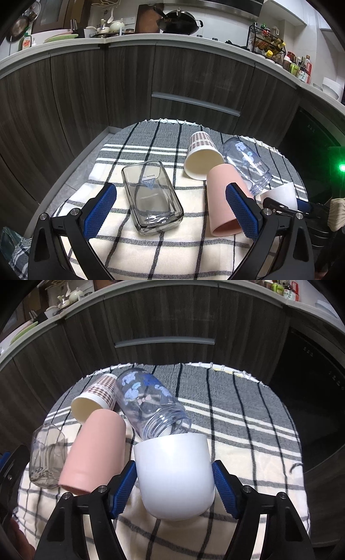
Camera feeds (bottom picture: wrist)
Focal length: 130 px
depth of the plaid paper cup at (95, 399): 154 millimeters.
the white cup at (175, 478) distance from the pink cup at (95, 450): 83 millimeters.
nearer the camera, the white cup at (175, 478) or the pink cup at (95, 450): The white cup.
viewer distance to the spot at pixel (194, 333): 561 millimeters.
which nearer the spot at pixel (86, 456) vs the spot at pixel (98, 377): The spot at pixel (86, 456).
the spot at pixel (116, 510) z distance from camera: 60 millimeters.
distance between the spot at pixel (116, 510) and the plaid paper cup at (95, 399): 147 millimeters.
